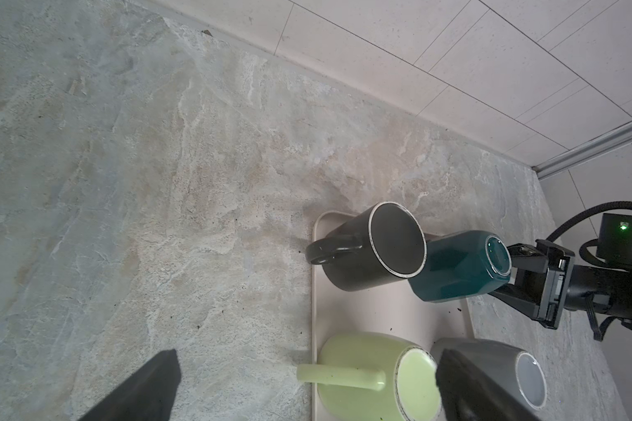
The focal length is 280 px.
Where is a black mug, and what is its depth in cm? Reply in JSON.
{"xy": [372, 252], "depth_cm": 27.3}
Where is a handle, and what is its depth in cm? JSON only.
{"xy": [323, 374], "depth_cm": 24.7}
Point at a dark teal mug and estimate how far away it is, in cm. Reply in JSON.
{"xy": [469, 260], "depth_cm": 34.6}
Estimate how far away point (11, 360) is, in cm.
20.7
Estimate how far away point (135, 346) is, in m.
0.243
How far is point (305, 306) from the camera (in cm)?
32.6
